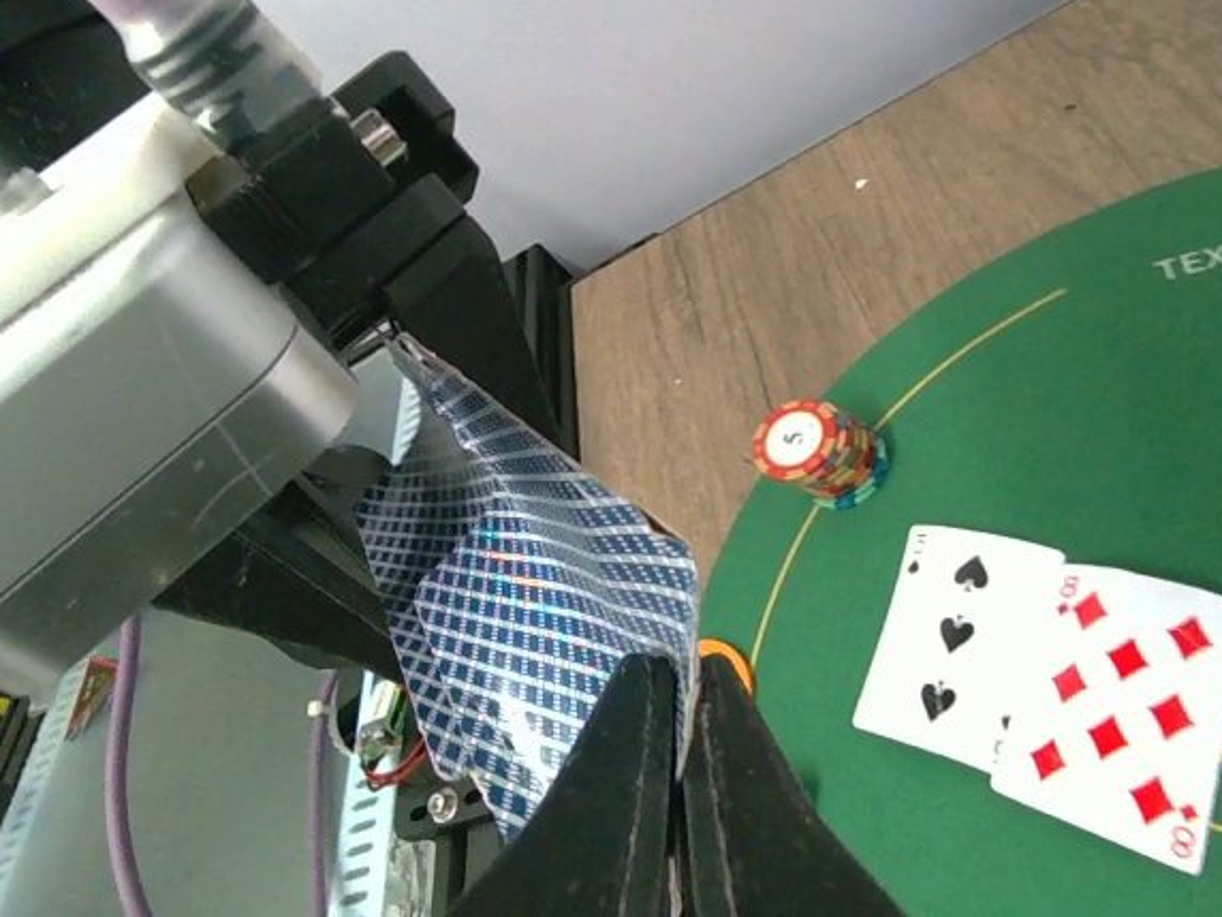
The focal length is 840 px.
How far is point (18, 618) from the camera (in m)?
0.071
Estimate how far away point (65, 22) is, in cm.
12.6
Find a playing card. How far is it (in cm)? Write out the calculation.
Position in the image: (1124, 702)
Edges: (1094, 832), (1160, 580)
Size in pixels = √((1160 − 1094)² + (832 − 580)²) = 260 px
Physical size ≈ 8.6 cm
Depth = focal length × physical size ÷ size in pixels = 840 × 8.6 ÷ 260 = 27.8 cm
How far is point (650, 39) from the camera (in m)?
0.534
